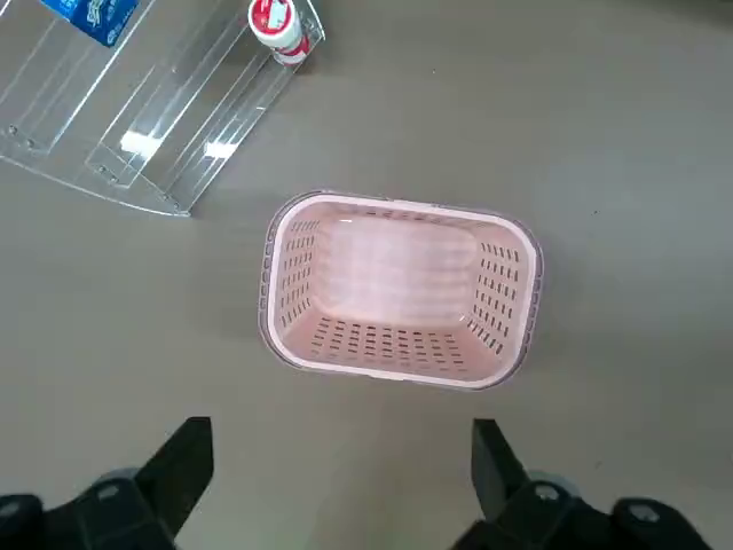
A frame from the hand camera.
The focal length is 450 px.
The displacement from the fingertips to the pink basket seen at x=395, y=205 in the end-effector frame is 3.1 centimeters to the right, 9.0 centimeters up and 33.1 centimeters forward.
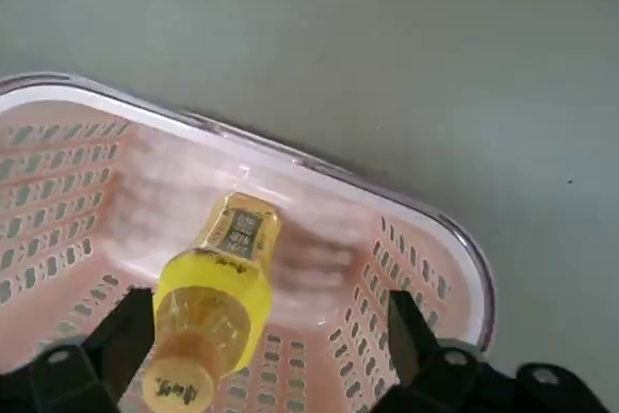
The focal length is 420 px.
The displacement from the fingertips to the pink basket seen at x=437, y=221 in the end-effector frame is 8.0 centimeters to the right, 1.4 centimeters up and 5.8 centimeters forward.
